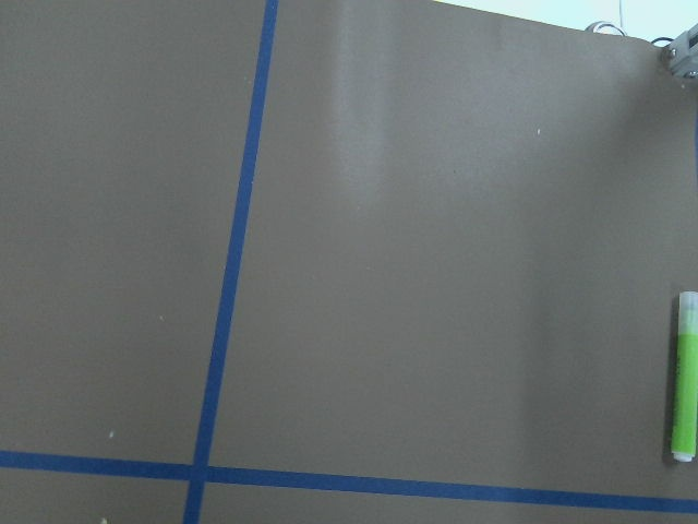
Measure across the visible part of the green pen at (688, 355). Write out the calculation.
Physical size: about 13.8 cm
Edge pixels: (683, 461), (692, 292)
Apparent size = sqrt((692 - 683)^2 + (461 - 292)^2) = 169 px
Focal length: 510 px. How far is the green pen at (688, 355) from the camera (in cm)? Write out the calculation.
Distance from the camera = focal length * physical size / apparent size = 510 * 13.8 / 169 = 41.6 cm
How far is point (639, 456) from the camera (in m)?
0.39
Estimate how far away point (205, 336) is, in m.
0.35
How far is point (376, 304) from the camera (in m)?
0.38
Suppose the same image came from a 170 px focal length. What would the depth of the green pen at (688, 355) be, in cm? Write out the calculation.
Distance from the camera = focal length * physical size / apparent size = 170 * 13.8 / 169 = 13.9 cm
